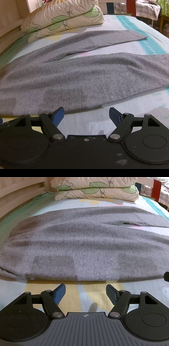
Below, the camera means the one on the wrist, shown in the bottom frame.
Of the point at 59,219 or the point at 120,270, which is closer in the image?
the point at 120,270

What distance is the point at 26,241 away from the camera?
0.846 ft

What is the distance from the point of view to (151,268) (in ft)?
0.641

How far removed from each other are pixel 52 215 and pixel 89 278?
31.5 cm

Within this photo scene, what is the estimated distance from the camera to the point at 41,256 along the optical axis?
226mm

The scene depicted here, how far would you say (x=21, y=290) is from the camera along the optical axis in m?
0.180

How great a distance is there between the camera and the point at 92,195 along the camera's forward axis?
597 millimetres

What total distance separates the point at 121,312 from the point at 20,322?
0.071 m

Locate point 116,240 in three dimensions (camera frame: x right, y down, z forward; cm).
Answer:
(8.4, -5.5, 24.5)

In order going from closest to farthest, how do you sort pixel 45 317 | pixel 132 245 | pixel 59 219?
pixel 45 317 < pixel 132 245 < pixel 59 219

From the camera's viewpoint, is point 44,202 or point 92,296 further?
point 44,202

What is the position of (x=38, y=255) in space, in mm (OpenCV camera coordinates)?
(-115, -15, 229)

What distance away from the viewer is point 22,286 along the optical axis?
0.188 m

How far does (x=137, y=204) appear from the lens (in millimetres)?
554

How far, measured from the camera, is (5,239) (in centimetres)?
33.4

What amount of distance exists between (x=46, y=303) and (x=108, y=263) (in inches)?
6.42

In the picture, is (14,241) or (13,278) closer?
(13,278)

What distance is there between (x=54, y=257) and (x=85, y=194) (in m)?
0.613

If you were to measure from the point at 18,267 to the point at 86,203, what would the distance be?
51.6 centimetres

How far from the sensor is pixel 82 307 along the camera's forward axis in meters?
0.158

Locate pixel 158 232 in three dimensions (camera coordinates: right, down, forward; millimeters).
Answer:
(307, -122, 310)

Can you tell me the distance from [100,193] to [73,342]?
76.4 centimetres

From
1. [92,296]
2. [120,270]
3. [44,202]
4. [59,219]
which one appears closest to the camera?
[92,296]
